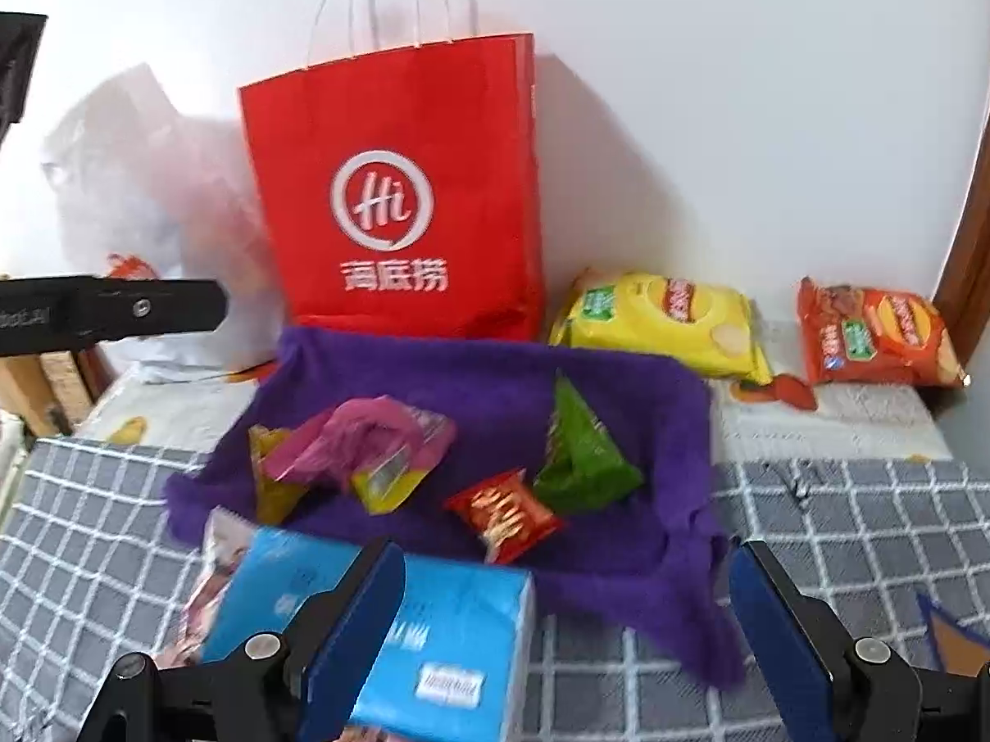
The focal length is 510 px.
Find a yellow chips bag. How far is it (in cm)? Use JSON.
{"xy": [701, 326], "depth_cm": 42.4}
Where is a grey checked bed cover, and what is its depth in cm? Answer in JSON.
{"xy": [960, 522], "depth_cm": 29.9}
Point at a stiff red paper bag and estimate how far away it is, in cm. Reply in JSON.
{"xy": [395, 163], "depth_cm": 31.8}
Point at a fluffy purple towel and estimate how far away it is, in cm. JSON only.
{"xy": [637, 563], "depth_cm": 28.3}
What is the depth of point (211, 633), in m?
0.19
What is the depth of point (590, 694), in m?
0.23
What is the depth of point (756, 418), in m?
0.39
